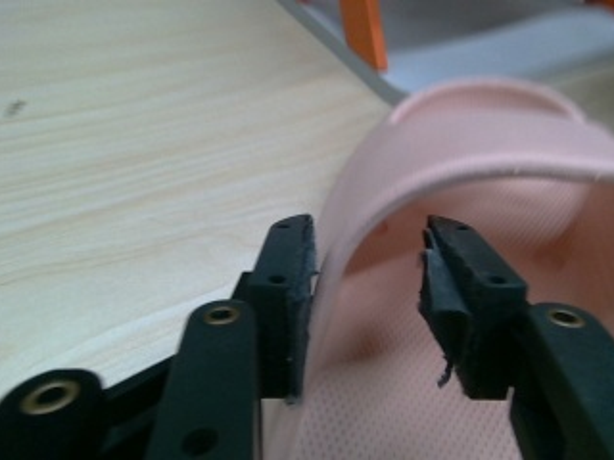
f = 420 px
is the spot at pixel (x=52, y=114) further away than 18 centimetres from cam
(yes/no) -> yes
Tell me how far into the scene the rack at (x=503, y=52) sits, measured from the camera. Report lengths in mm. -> ~273 millimetres
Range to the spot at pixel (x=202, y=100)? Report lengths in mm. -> ~240 millimetres
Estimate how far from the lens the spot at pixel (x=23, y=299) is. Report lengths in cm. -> ~15.5 centimetres
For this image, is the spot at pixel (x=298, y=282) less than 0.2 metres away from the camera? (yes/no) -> yes
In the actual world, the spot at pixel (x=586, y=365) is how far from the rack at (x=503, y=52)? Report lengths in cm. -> ~27.7 centimetres
